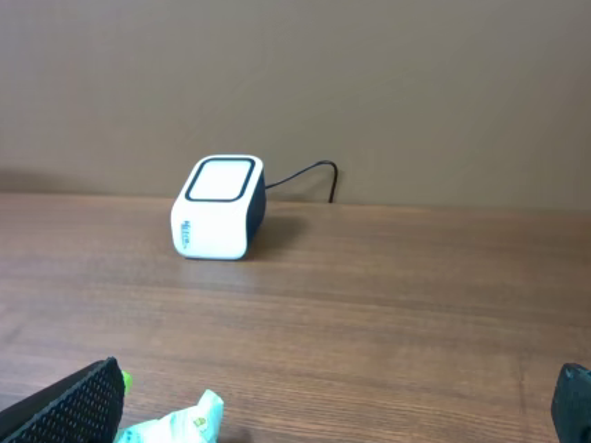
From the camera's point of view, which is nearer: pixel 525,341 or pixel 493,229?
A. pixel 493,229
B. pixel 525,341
B.
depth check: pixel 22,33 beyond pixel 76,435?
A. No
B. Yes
B.
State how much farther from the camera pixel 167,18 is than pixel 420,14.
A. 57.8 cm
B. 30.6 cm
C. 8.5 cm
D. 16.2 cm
C.
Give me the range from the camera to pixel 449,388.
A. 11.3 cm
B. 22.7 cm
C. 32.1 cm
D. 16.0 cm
C.
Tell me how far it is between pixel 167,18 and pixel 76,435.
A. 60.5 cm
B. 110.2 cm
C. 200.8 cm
A.
